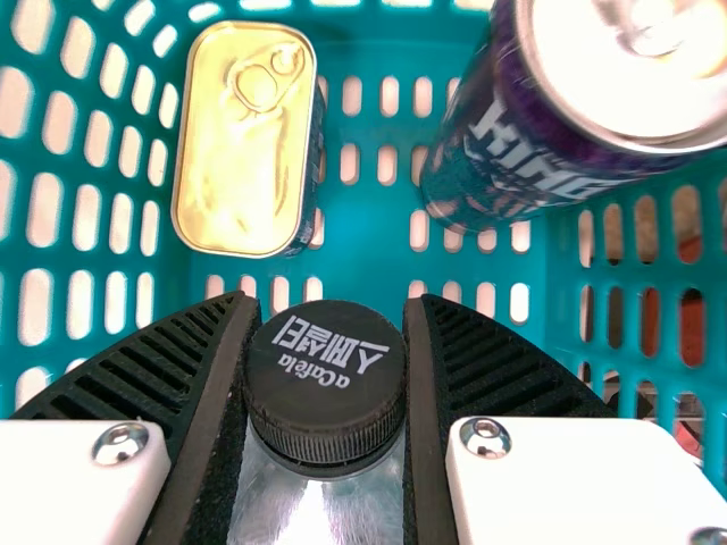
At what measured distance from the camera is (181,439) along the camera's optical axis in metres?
0.074

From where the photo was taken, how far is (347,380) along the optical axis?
0.098m

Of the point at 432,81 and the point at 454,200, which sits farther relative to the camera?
the point at 432,81

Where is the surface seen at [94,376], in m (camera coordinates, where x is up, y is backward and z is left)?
(-0.021, -0.085, 0.052)

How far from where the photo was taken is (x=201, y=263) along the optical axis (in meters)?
0.238

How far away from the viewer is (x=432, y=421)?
0.079 meters

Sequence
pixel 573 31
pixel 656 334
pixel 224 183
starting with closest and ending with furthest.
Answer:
1. pixel 573 31
2. pixel 656 334
3. pixel 224 183

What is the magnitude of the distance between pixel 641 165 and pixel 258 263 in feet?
0.619

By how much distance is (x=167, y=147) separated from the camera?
218 millimetres

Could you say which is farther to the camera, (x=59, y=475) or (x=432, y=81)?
(x=432, y=81)

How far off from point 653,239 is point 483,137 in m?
0.094

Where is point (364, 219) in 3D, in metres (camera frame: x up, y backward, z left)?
(0.025, -0.238, 0.000)

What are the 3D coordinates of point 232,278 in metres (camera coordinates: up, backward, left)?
(-0.007, -0.238, 0.071)

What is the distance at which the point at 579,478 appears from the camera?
60mm

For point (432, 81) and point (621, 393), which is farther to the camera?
point (432, 81)

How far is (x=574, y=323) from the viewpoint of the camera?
208 millimetres

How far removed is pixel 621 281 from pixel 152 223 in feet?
0.684

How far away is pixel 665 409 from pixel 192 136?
0.212 meters

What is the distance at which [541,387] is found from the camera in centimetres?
8.6

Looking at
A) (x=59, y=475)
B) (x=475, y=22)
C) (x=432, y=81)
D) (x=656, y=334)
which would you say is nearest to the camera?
(x=59, y=475)

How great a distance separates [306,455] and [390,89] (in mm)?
201

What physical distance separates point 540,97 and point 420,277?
15.5 cm

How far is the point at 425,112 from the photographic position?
239mm
